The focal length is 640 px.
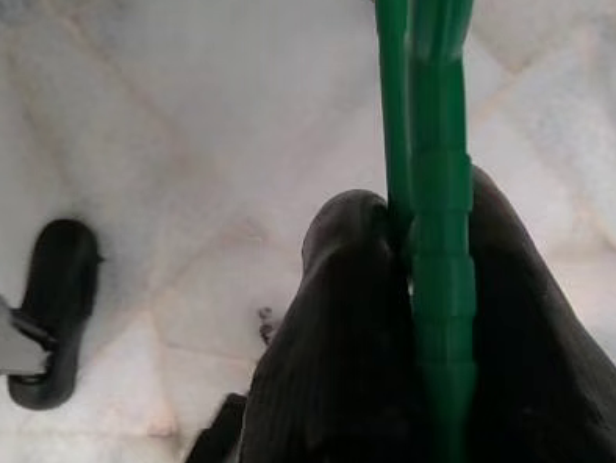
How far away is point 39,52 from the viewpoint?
25.79 inches

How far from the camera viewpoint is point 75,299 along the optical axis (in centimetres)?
63.3

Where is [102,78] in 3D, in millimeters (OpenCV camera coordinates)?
(-208, -154, 650)

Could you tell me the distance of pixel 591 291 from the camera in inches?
24.77

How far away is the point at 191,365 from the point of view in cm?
64.7

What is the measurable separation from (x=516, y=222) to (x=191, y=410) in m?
0.62

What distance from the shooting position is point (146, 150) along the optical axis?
2.123ft

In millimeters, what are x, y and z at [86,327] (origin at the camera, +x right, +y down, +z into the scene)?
(-229, 101, 653)

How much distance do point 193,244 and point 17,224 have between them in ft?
0.61

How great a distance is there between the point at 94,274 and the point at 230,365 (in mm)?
168

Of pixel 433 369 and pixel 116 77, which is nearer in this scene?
pixel 433 369

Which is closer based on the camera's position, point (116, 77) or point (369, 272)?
point (369, 272)

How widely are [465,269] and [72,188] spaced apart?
64.8cm

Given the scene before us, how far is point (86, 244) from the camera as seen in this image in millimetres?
643

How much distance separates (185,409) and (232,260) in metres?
0.16

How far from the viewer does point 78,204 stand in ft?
2.14

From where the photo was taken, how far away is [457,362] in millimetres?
59

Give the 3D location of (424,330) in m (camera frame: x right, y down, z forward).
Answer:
(0.011, 0.010, 0.060)

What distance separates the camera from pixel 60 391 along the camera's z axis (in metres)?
0.64

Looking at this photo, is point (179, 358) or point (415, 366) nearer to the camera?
point (415, 366)

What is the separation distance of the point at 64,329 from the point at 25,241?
0.345 feet
